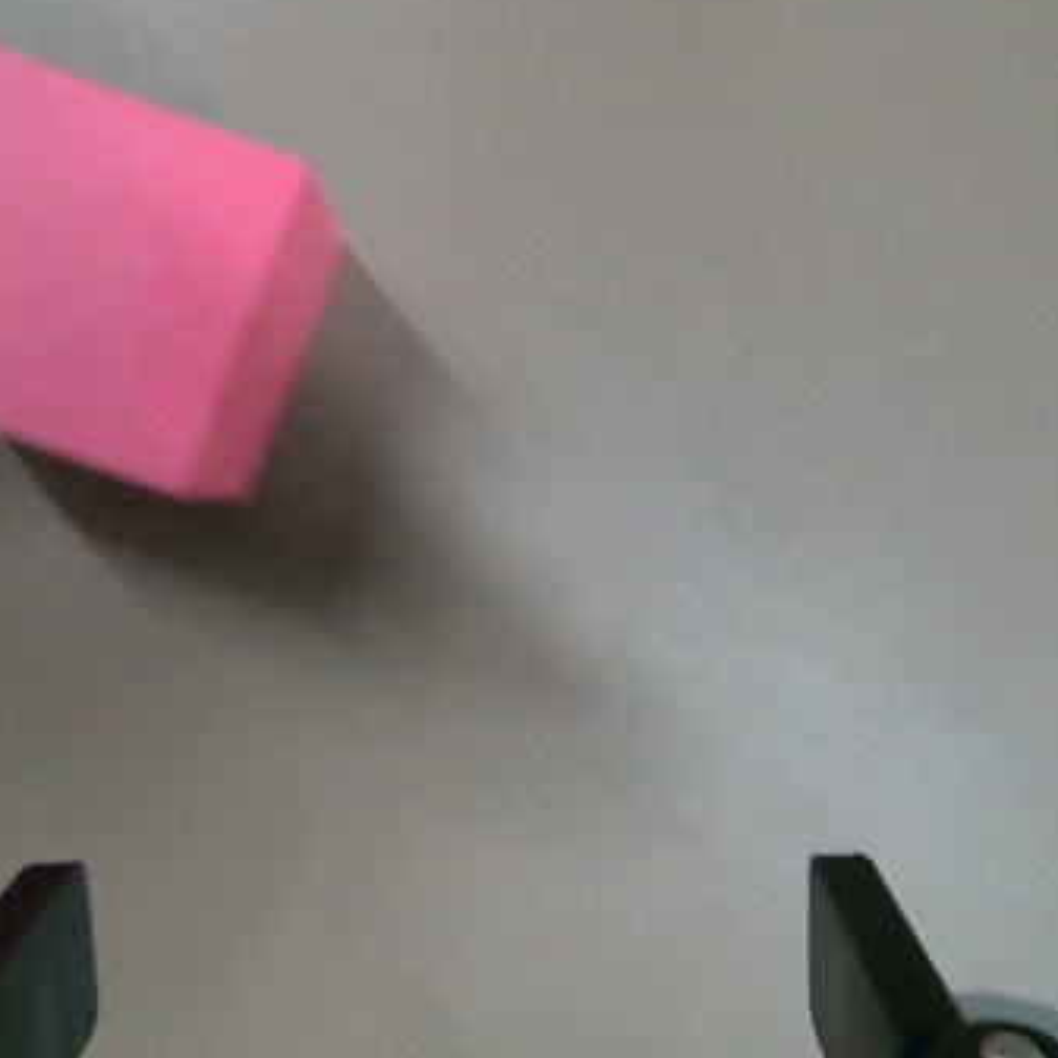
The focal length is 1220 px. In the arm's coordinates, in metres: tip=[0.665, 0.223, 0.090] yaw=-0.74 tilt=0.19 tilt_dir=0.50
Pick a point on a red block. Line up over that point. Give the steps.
Red block: pixel (86, 275)
Spot straight below the gripper: (452, 746)
Error right in the image ≈ -0.058 m
Error up in the image ≈ 0.088 m
Image right, in the arm's axes = (cos(yaw), sin(yaw)) = (cos(-0.74), sin(-0.74)) = (0.738, -0.674)
Image up, in the arm's axes = (-sin(yaw), cos(yaw)) = (0.674, 0.738)
Move = error right × image right + error up × image up = -0.058 × (0.738, -0.674) + 0.088 × (0.674, 0.738) = (0.017, 0.104) m
New position = tip + move = (0.665, 0.223) + (0.017, 0.104) = (0.682, 0.327) m
Distance to move = √(0.017² + 0.104²) = 0.105 m
Lined up to begin with (within 0.02 m)? 0.105 ≥ 0.02, so no
